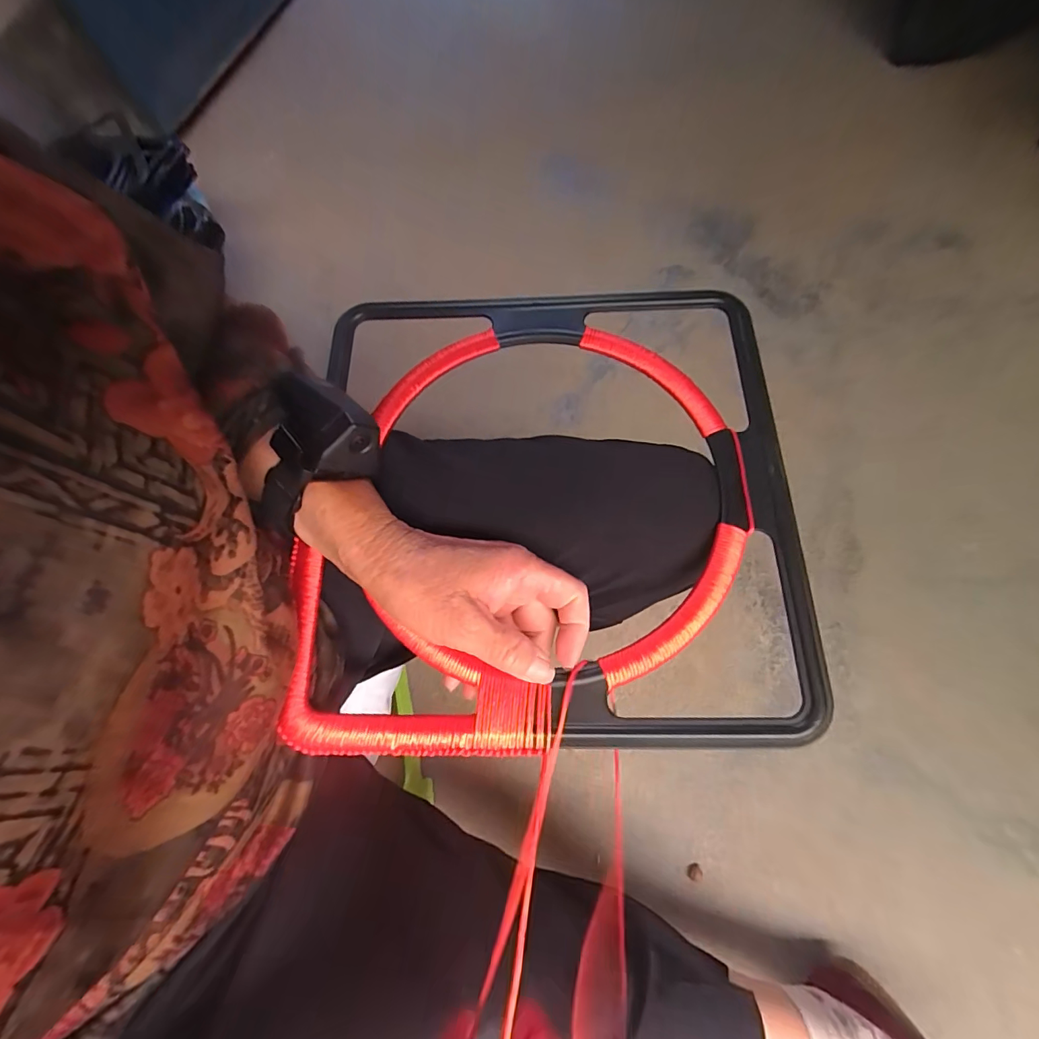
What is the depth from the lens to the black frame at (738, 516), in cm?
31.0
